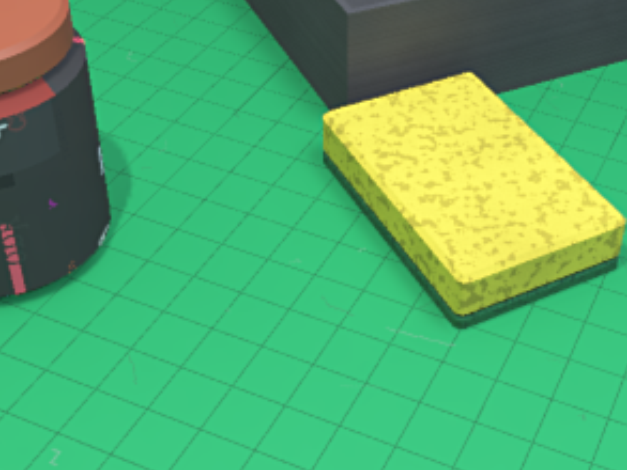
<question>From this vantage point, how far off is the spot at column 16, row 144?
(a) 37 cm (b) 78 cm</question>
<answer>(a) 37 cm</answer>
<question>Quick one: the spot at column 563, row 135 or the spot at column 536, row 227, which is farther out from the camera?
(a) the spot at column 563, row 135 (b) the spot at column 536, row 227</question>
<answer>(a) the spot at column 563, row 135</answer>
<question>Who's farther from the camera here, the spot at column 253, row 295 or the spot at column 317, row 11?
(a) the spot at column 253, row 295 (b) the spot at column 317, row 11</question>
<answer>(b) the spot at column 317, row 11</answer>
